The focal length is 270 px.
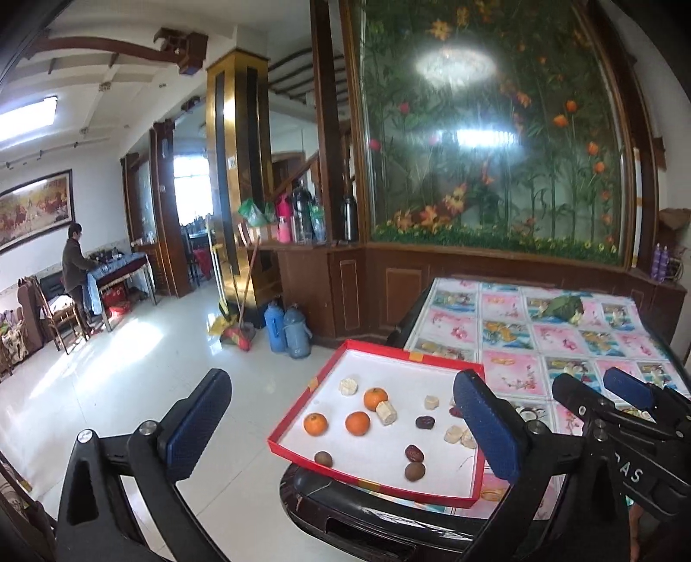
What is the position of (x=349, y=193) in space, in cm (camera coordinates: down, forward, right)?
(-69.0, 177.8, 4.5)

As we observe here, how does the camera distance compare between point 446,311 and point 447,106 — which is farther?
point 447,106

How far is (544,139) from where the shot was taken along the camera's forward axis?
0.995 meters

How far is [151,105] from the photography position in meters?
2.225

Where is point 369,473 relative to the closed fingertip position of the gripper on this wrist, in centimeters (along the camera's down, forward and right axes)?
(18.0, 13.2, 3.2)

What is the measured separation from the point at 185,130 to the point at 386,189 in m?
3.798

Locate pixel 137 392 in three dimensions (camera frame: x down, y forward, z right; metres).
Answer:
(0.720, 1.402, -1.484)

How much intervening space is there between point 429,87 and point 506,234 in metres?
1.002

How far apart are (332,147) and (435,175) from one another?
0.713 metres

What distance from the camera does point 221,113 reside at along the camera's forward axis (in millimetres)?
1747

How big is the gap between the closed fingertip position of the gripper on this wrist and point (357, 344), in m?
0.370

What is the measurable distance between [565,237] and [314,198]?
1.715m

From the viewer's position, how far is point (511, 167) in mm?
1173

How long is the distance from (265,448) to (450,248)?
1451 mm

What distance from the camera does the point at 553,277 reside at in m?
1.168

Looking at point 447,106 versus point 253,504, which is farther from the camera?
point 447,106

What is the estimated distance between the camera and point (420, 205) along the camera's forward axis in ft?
4.900

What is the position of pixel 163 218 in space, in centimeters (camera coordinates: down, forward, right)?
(-95.9, 280.4, -234.1)

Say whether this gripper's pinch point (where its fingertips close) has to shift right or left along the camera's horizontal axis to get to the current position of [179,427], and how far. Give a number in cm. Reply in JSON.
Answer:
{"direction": "left", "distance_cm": 5.3}

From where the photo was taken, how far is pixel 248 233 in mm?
1951

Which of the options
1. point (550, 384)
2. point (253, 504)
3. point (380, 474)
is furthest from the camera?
point (253, 504)

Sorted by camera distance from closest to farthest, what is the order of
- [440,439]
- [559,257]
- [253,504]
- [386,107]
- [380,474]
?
[380,474], [440,439], [253,504], [559,257], [386,107]

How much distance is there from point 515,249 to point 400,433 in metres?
1.424

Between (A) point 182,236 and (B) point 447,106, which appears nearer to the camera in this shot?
(B) point 447,106

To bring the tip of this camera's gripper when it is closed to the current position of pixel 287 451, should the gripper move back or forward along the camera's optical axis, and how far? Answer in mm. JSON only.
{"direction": "forward", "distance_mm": 138}

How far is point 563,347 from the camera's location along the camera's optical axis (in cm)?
44.0

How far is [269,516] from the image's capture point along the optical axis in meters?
0.744
